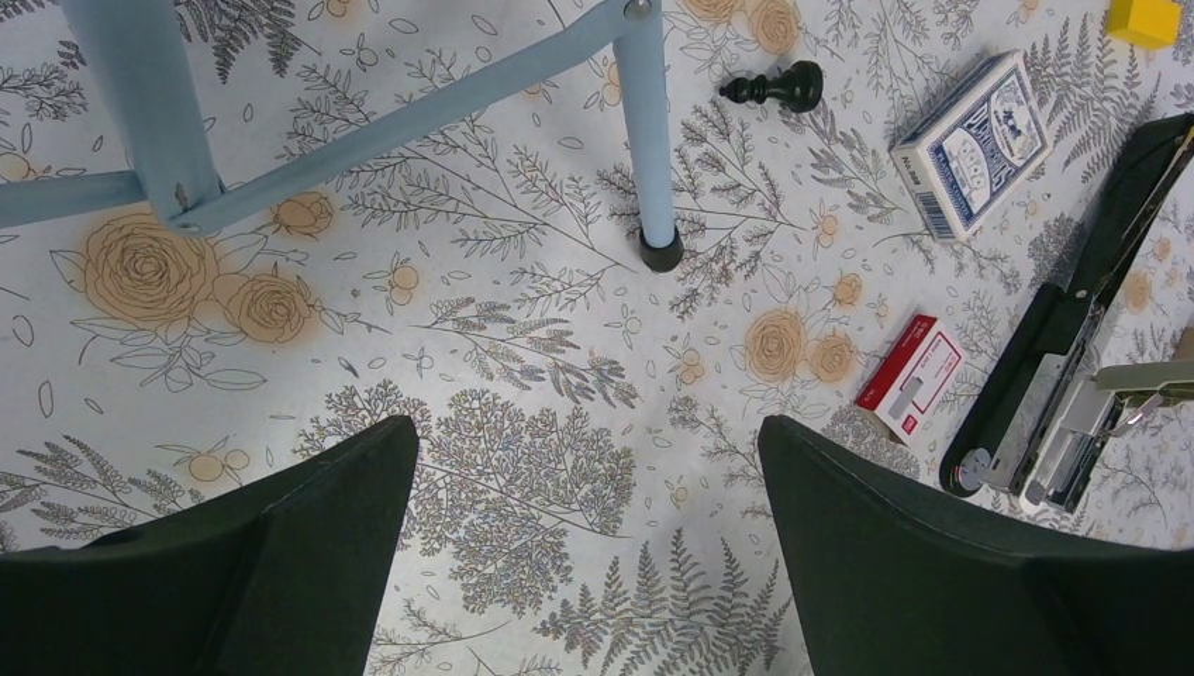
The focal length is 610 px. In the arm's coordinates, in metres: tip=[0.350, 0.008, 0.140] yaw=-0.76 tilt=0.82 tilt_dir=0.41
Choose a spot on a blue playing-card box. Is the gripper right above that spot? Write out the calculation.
Blue playing-card box: pixel (976, 147)
Spot straight below the gripper: (483, 350)
Gap right in the image ≈ 0.269 m
Gap up in the image ≈ 0.104 m
Image right, in the arm's axes = (cos(yaw), sin(yaw)) = (cos(-0.76), sin(-0.76)) = (0.725, -0.689)
Image up, in the arm's axes = (-sin(yaw), cos(yaw)) = (0.689, 0.725)
Move = gap right · image right + gap up · image up = 0.269 · (0.725, -0.689) + 0.104 · (0.689, 0.725) = (0.267, -0.110) m
Goal = tip + move = (0.350, 0.008) + (0.267, -0.110) = (0.617, -0.102) m
Length of the move = √(0.267² + (-0.110)²) = 0.289 m
Lined up (within 0.02 m)? 0.289 ≥ 0.02, so no
